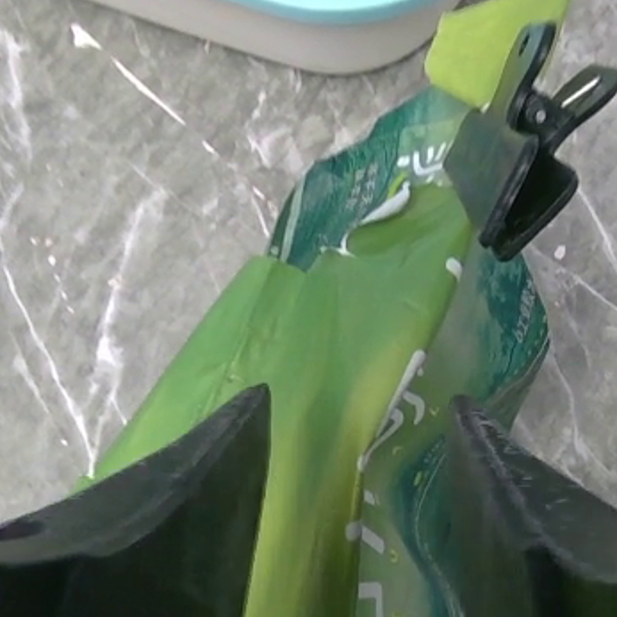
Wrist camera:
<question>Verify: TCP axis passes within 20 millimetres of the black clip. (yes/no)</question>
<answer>No</answer>
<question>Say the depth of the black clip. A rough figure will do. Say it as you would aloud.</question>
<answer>One hundred fifty-three millimetres</answer>
